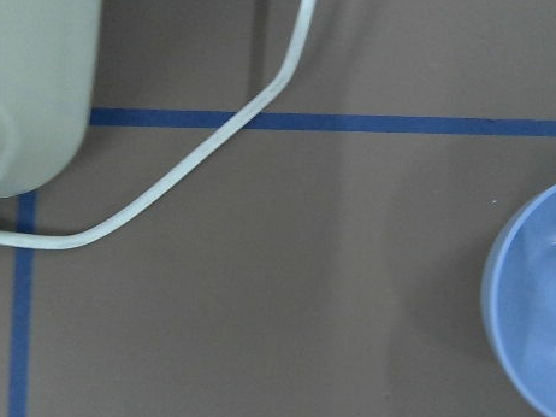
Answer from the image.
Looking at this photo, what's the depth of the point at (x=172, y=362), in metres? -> I'd say 0.32m.
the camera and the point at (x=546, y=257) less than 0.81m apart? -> Yes.
